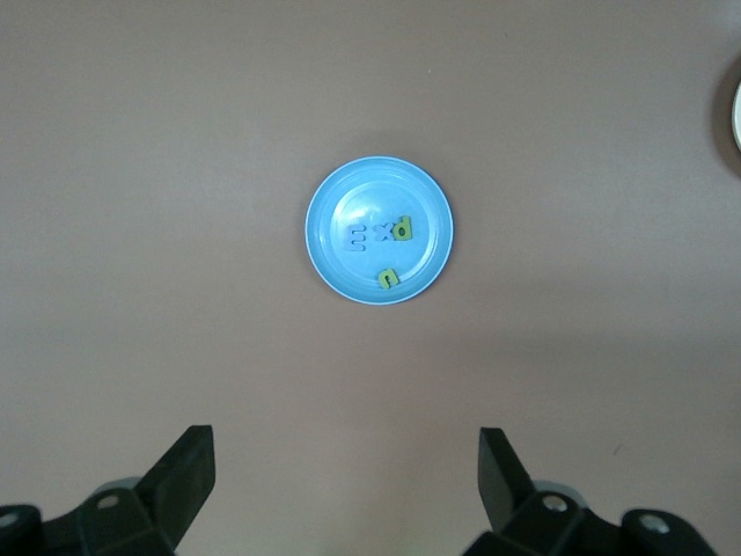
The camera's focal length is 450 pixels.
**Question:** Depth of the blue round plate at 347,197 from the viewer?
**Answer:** Around 616 millimetres.

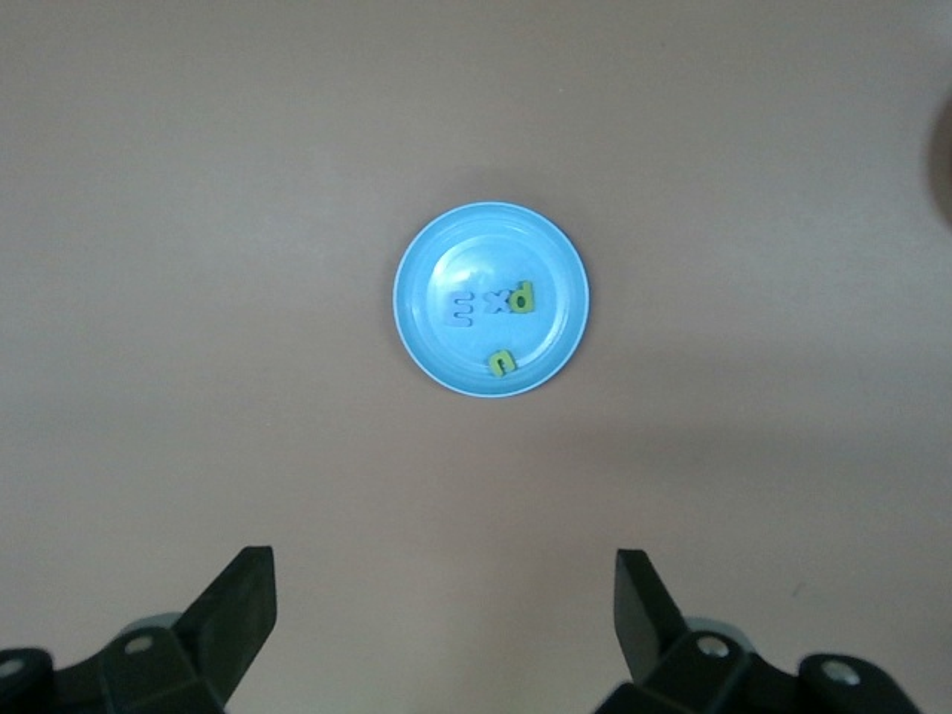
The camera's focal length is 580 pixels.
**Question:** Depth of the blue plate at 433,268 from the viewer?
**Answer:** Around 601 millimetres.

